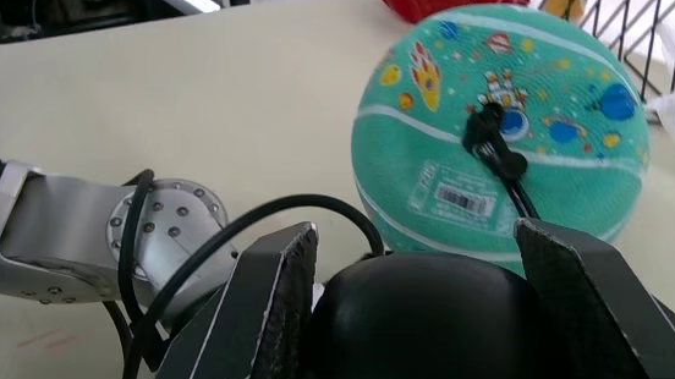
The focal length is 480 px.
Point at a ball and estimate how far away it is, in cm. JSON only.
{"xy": [569, 98], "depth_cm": 22.6}
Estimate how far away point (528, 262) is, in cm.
9.3
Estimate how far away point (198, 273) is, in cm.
21.2
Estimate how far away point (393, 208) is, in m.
0.24
